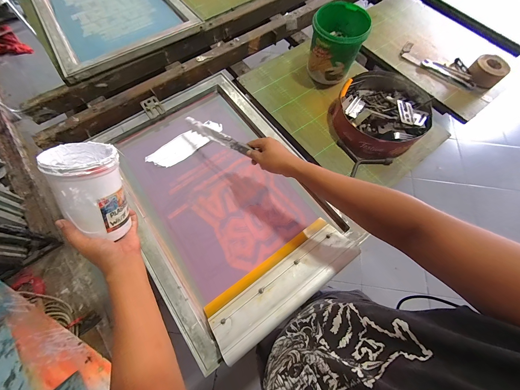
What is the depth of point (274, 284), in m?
0.481
